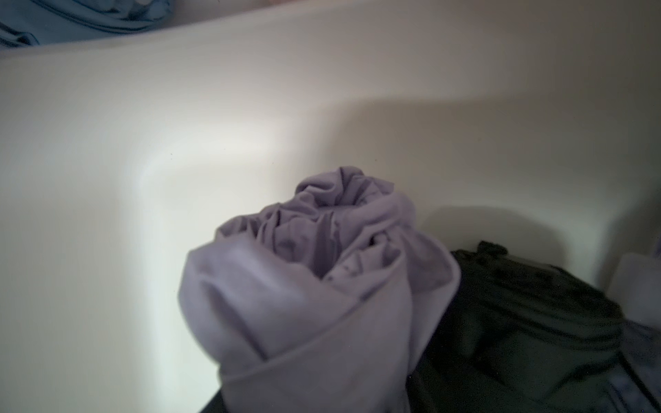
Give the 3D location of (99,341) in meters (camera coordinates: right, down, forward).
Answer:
(-0.175, 0.097, 0.174)

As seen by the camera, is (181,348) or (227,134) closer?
(227,134)

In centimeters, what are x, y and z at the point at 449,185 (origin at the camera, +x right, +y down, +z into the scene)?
(5.7, -0.8, 11.1)

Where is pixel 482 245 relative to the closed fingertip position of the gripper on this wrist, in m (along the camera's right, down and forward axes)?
(0.071, -0.032, 0.014)

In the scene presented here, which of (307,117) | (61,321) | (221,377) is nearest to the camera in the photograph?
(221,377)

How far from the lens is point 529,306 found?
0.258 feet

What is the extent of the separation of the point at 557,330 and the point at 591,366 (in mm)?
13

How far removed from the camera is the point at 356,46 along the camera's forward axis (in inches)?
4.53

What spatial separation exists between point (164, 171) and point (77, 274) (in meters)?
0.112

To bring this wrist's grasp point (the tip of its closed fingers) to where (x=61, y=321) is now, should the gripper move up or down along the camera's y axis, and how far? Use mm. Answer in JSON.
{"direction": "down", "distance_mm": 36}

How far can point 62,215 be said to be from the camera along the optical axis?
17.0 cm

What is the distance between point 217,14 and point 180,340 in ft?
0.632

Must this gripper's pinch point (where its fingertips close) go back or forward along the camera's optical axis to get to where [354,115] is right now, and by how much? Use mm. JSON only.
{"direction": "forward", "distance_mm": 21}

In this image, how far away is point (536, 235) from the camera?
0.347ft

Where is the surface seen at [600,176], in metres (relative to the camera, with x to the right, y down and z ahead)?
(0.114, -0.011, 0.098)

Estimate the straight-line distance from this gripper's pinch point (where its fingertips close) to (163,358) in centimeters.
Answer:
14.7

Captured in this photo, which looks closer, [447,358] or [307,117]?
[447,358]

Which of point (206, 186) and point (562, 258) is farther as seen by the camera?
point (206, 186)

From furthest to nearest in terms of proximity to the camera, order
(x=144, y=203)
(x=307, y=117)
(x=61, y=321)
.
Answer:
(x=61, y=321), (x=144, y=203), (x=307, y=117)

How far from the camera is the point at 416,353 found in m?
0.071

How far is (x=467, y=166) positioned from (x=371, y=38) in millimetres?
74

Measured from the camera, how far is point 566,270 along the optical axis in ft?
0.312

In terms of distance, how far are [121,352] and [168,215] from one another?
0.359 ft

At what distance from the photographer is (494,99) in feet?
0.343

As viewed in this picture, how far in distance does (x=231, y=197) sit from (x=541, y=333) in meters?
0.146

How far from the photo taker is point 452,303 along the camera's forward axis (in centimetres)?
9.1

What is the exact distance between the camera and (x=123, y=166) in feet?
0.500
